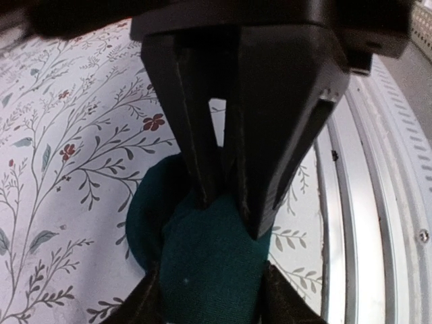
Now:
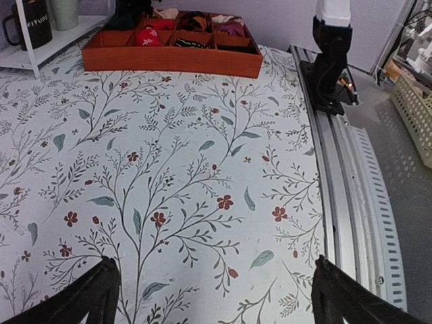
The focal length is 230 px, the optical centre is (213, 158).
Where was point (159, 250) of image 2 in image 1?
[58, 189]
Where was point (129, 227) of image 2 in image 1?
[36, 165]
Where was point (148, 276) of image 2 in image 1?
[40, 222]
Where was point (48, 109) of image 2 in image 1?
[7, 77]
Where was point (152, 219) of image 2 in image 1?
[61, 152]
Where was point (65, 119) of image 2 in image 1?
[17, 81]
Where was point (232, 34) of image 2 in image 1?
out of view
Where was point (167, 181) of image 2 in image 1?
[90, 109]
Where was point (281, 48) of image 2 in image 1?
out of view
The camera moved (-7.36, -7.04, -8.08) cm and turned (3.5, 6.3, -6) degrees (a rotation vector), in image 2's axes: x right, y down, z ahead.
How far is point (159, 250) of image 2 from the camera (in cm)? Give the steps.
In image 1: (58, 189)
Lens distortion: too large to triangulate
Depth by eye ≈ 20.2 cm
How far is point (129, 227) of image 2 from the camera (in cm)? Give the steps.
In image 1: (36, 165)
Lens distortion: too large to triangulate
Depth by eye ≈ 21.2 cm
